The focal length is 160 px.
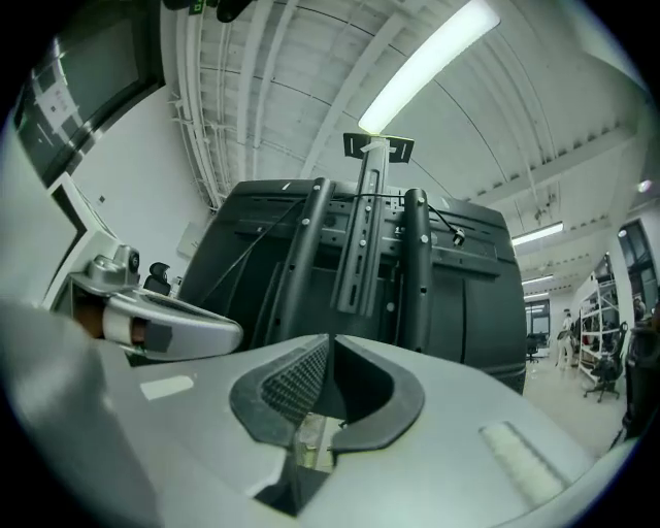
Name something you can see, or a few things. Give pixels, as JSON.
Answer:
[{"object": "cable", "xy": [384, 194]}]

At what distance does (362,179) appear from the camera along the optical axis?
0.369m

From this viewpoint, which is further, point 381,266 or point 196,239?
point 196,239

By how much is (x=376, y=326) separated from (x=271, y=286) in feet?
0.835

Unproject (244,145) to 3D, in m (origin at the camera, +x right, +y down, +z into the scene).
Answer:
(-1.025, -1.340, 1.412)

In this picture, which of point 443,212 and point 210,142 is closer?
point 443,212

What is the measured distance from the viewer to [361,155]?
0.542 metres

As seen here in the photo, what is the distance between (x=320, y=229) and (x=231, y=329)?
227 millimetres

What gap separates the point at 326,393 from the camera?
0.238 meters

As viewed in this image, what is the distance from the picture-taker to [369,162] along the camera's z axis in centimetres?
39.0

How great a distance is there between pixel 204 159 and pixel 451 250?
2690 mm

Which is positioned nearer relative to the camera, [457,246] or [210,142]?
[457,246]

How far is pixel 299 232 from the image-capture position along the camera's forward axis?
278 mm

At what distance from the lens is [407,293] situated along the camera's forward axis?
230 mm

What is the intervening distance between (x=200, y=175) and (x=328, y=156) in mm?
2157

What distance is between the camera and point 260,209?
37.8 cm

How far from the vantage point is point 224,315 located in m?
0.349

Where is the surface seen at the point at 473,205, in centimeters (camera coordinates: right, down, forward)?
(51.5, -20.6, 44.0)
